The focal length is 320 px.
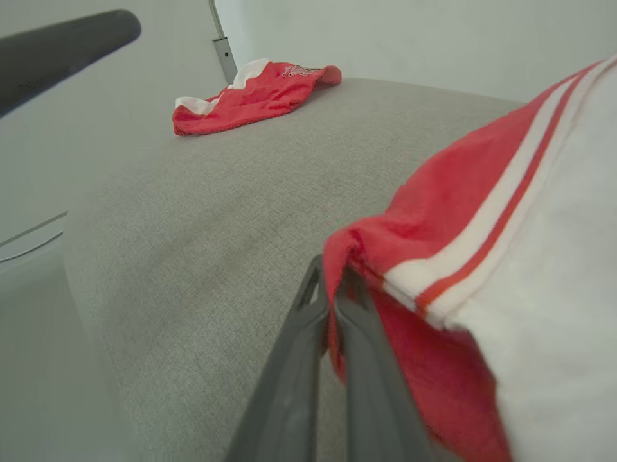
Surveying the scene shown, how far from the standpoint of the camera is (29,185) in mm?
884

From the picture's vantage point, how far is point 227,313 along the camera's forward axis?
0.202m

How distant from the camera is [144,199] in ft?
1.176

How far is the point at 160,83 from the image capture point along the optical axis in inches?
38.67

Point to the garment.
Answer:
(608, 224)

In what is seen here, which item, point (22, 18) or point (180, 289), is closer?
point (180, 289)

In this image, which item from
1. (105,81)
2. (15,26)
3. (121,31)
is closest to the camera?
(121,31)

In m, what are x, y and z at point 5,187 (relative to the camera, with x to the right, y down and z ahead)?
(-0.760, -0.110, 0.855)

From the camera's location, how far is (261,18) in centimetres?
95.1

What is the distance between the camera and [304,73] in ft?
1.569

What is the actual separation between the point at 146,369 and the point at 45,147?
0.941m

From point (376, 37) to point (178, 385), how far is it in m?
0.736

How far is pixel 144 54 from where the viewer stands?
936 mm

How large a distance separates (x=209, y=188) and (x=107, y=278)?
12.0 cm

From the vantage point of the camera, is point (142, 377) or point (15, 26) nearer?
point (142, 377)

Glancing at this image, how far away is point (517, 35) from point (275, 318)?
569 mm

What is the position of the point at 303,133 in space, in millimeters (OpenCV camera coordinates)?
(-4, -110, 367)

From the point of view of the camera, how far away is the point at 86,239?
338mm
